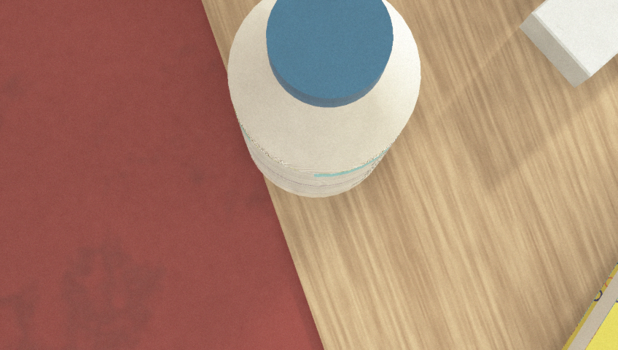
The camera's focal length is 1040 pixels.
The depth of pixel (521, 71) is 15.3 inches.
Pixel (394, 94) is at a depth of 10.8 inches.
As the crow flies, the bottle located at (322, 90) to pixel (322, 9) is 0.8 inches.
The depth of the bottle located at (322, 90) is 9.6 inches.
